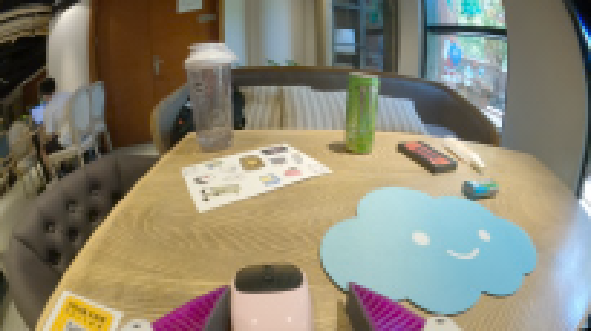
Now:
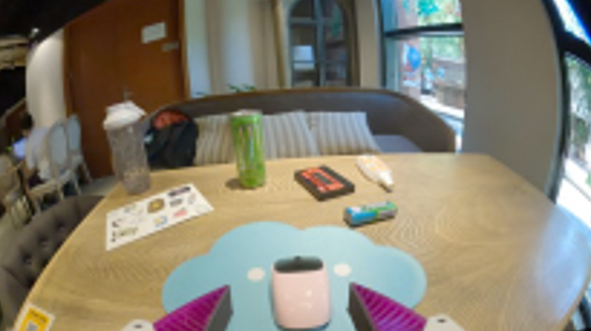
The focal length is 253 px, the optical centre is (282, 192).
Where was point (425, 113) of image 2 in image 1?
[471, 109]
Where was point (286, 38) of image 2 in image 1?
[329, 20]
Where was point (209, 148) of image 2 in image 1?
[258, 117]
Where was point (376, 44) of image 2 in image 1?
[418, 36]
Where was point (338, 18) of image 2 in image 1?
[377, 7]
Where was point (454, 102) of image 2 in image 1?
[493, 102]
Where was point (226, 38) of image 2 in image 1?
[266, 14]
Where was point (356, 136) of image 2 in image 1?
[408, 121]
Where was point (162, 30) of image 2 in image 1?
[199, 1]
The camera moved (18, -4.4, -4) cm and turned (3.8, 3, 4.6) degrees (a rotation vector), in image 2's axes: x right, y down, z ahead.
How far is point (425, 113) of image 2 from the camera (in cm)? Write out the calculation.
In image 1: (471, 109)
Lens distortion: too large to triangulate
Depth ≈ 122.8 cm
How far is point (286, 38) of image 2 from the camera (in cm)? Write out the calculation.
In image 1: (329, 20)
Lens distortion: too large to triangulate
Depth ≈ 218.6 cm
